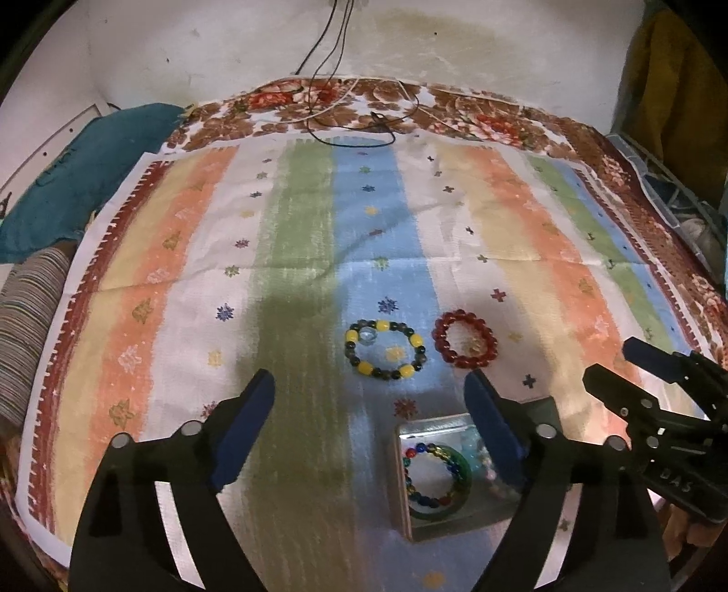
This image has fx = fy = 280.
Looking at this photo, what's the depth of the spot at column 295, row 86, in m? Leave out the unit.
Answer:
0.649
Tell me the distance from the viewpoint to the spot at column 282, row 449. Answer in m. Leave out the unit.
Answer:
0.209
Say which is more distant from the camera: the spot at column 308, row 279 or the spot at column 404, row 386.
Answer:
spot at column 308, row 279
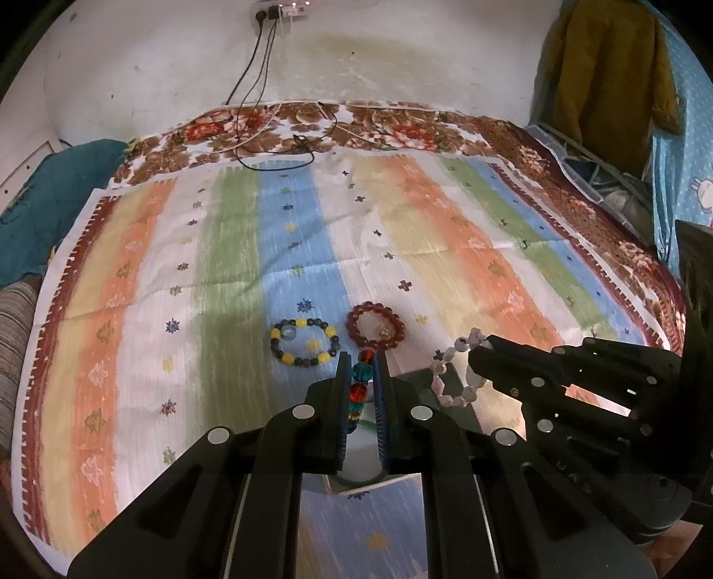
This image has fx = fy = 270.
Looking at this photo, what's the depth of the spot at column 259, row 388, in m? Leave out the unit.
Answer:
0.268
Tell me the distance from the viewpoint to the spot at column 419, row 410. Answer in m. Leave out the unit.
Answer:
0.078
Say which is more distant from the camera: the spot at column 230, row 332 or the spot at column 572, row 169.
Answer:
spot at column 572, row 169
